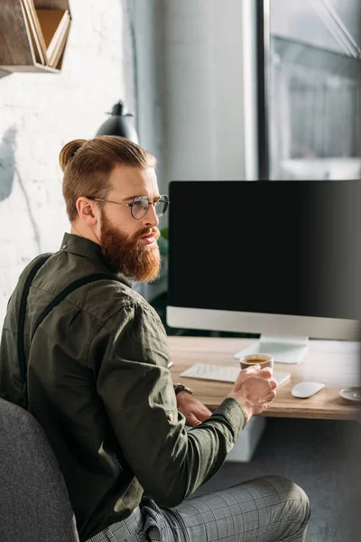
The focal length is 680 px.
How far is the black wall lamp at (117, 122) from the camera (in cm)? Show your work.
Endpoints: (119, 100), (137, 144)
True size ≈ 14.2 cm
Size in pixels = √((137 − 119)² + (144 − 100)²) = 48 px
Distance = focal length × true size / size in pixels = 680 × 14.2 / 48 = 201.2 cm
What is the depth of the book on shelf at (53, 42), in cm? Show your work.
Endpoints: (44, 8), (55, 69)
True size ≈ 15.9 cm
Size in pixels = √((55 − 44)² + (69 − 8)²) = 62 px
Distance = focal length × true size / size in pixels = 680 × 15.9 / 62 = 174.4 cm
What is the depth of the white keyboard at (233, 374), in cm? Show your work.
Endpoints: (185, 370), (289, 380)
True size ≈ 26.2 cm
Size in pixels = √((289 − 185)² + (380 − 370)²) = 104 px
Distance = focal length × true size / size in pixels = 680 × 26.2 / 104 = 171.3 cm
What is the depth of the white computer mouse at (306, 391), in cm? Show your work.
Endpoints: (292, 388), (323, 388)
True size ≈ 7.3 cm
Size in pixels = 323 − 292 = 31 px
Distance = focal length × true size / size in pixels = 680 × 7.3 / 31 = 160.1 cm
